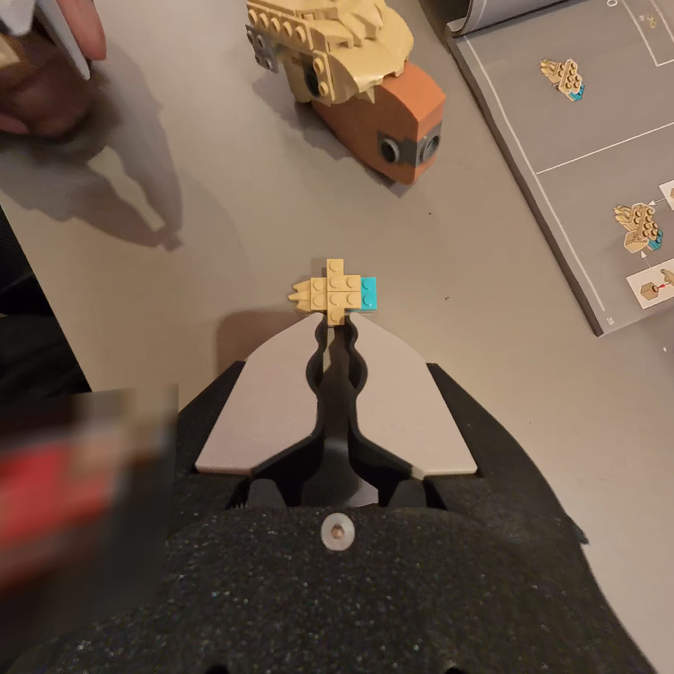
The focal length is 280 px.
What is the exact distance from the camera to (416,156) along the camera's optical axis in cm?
12.7

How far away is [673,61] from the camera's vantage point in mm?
166

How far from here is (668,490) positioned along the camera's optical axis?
0.462 feet

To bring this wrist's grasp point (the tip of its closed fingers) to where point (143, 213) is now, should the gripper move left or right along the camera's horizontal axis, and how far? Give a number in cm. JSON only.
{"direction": "left", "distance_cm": 10.4}

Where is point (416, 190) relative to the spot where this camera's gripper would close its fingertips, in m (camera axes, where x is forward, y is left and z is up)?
(0.013, -0.044, 0.072)

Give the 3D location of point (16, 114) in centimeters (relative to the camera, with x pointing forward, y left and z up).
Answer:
(12.1, 13.7, 9.6)

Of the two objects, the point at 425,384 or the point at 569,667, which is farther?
the point at 425,384

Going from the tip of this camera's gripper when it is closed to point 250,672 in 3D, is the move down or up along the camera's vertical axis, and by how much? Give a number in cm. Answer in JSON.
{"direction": "down", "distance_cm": 5.3}

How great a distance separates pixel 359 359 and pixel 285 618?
6.8 cm

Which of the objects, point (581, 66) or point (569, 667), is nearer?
point (569, 667)

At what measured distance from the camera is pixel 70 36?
8.6 cm

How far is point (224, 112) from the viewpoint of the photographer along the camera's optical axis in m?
0.160

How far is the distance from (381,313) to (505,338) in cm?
6.6

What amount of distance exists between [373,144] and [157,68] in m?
0.136

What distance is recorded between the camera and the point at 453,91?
6.51 inches

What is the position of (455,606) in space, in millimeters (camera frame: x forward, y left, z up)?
(42, -18, -40)

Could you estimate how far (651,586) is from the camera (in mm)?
135

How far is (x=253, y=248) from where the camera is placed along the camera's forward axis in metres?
0.152

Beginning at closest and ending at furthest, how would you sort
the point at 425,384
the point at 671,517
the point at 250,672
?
1. the point at 250,672
2. the point at 425,384
3. the point at 671,517

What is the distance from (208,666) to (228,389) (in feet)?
0.186

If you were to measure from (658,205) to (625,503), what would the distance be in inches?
6.28

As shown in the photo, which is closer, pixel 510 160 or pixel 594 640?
pixel 594 640

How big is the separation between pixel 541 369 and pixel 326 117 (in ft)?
0.577

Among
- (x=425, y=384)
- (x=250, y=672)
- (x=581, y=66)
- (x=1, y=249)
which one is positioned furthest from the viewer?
(x=1, y=249)

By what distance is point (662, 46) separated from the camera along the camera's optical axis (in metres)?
0.167

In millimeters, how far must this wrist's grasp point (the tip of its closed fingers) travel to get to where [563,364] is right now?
121

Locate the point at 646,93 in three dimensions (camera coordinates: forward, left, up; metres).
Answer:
(0.163, -0.179, 0.140)
